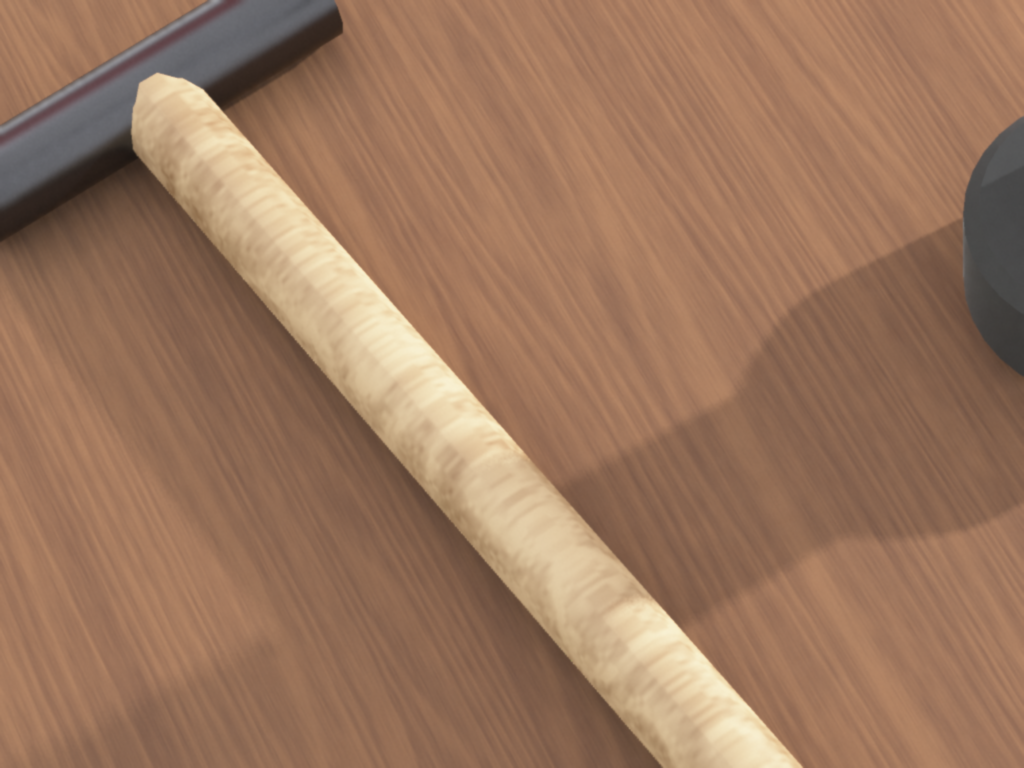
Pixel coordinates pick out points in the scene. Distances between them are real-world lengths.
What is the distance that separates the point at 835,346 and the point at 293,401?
0.139 meters

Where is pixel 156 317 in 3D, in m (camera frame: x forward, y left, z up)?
(0.999, 0.093, 0.017)

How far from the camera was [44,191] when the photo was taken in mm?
1005

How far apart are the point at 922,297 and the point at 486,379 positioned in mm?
114

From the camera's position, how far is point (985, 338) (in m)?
0.962

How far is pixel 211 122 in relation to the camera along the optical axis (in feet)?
3.289

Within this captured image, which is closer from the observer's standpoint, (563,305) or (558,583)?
(558,583)

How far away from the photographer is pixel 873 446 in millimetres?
954

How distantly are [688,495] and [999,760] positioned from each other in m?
0.106

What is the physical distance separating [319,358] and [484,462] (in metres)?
0.060

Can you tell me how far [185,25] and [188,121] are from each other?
3.2cm

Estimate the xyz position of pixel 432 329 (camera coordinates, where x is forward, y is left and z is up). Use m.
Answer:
(0.988, 0.021, 0.014)

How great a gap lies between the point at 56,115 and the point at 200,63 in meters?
0.041

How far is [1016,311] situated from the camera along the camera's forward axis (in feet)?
3.071

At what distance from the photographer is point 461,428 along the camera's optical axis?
36.98 inches

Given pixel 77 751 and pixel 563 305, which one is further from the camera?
pixel 563 305

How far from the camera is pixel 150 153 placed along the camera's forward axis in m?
1.006

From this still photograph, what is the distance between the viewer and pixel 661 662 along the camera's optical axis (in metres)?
0.897

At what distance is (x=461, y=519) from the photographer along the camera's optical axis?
93.4cm

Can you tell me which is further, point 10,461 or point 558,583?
point 10,461

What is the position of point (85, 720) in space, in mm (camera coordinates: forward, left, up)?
(933, 104, -82)
